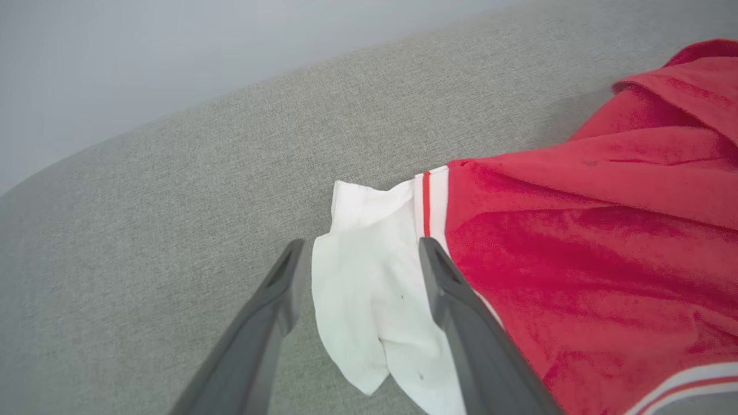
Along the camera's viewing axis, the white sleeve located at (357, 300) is 15.1 cm out.
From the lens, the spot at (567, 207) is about 13.9 cm away.
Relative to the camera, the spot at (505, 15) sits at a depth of 25.4 cm.
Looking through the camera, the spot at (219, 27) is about 31.6 cm away.
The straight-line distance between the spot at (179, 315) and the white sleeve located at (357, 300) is 11.9 cm.
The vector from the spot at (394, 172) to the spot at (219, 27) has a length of 28.3 cm.
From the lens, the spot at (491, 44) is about 24.0 cm away.
